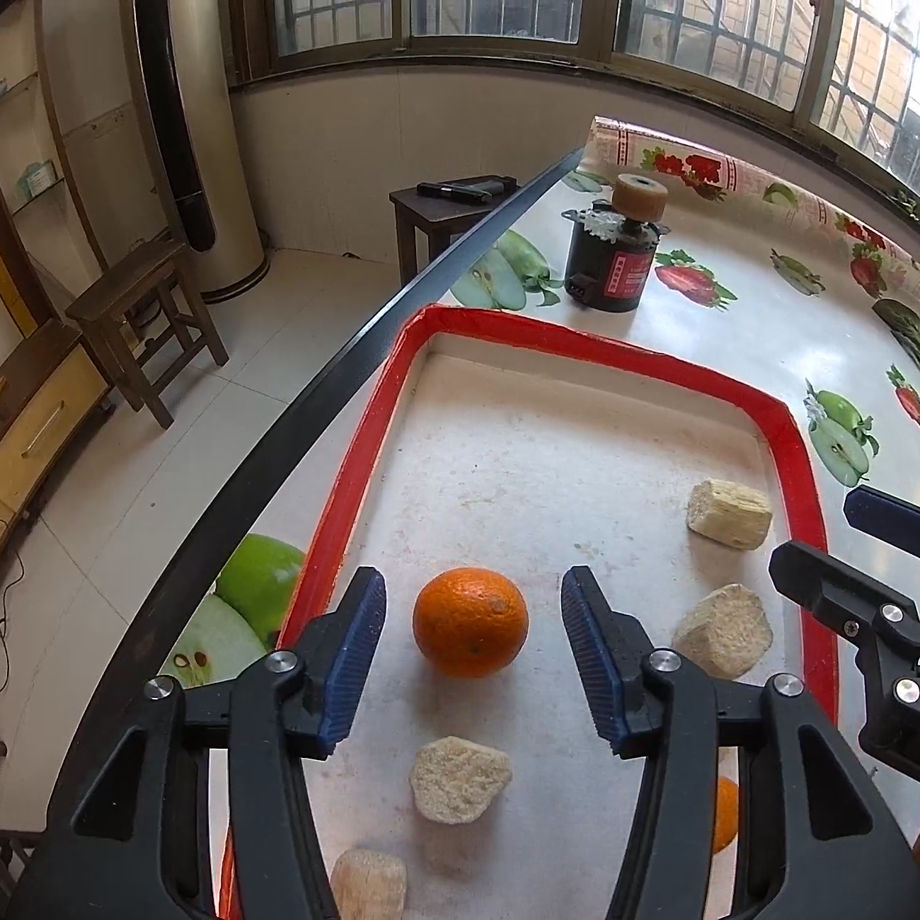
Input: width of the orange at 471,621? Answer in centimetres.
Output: 3.5
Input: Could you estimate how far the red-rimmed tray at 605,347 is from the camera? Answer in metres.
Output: 0.199
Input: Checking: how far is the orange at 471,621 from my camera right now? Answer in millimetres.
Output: 120
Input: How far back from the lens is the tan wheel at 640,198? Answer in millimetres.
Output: 210
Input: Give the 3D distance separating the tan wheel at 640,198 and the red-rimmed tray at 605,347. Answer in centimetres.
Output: 10.8
